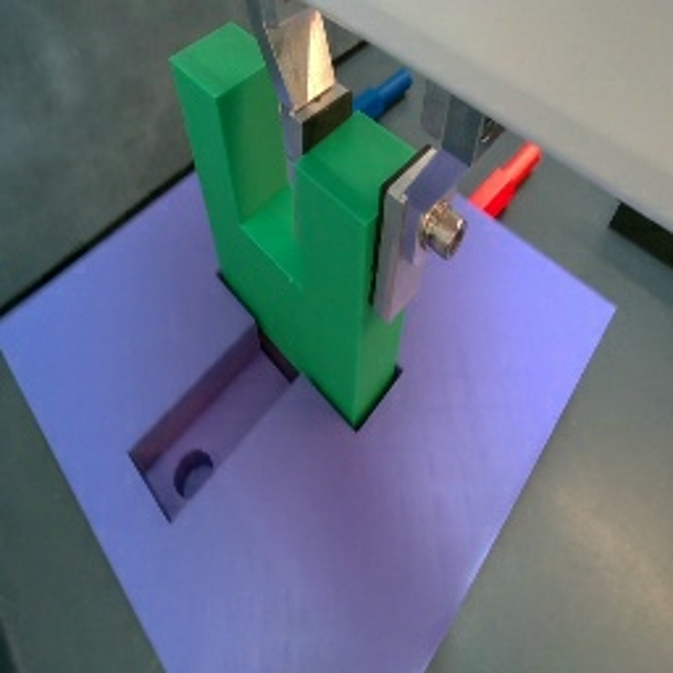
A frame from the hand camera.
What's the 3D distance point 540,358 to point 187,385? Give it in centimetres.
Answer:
17.0 cm
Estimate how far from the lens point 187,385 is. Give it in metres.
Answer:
0.196 m
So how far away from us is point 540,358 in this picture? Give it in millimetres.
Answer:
198 mm
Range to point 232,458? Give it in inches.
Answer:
7.0 in
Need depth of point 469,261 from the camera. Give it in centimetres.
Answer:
22.7 cm
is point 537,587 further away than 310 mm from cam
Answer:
No
